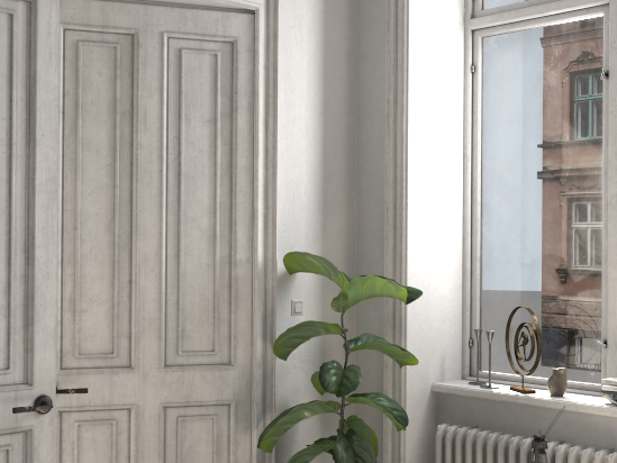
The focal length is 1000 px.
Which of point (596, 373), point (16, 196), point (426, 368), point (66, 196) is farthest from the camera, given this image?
point (426, 368)

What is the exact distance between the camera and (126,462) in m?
4.68

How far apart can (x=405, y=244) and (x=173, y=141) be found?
1296mm

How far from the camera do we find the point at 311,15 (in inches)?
204

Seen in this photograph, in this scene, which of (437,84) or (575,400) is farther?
(437,84)

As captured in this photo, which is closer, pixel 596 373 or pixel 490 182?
pixel 596 373

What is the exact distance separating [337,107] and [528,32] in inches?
41.8

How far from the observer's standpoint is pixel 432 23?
5282 millimetres

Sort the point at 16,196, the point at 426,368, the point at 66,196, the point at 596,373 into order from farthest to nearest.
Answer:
the point at 426,368 → the point at 596,373 → the point at 66,196 → the point at 16,196

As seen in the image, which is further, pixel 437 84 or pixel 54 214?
pixel 437 84

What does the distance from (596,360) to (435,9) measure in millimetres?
1985

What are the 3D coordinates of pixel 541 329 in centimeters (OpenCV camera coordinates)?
(119, 50, 514)

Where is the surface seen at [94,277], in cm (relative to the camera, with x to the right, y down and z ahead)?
(-100, 21, 465)

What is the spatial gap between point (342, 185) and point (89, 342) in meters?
1.58

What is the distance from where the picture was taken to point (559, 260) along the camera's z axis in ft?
16.6

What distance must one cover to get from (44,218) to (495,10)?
2.68 meters

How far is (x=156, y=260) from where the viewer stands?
4728 mm

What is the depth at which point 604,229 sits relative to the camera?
4.87m

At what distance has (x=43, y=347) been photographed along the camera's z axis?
4112 mm

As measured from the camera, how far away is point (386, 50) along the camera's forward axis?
5.20 m

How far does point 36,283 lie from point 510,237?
2498 millimetres

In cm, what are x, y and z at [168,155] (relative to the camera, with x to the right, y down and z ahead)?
(-68, -36, 477)

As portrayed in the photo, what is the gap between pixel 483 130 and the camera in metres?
5.42
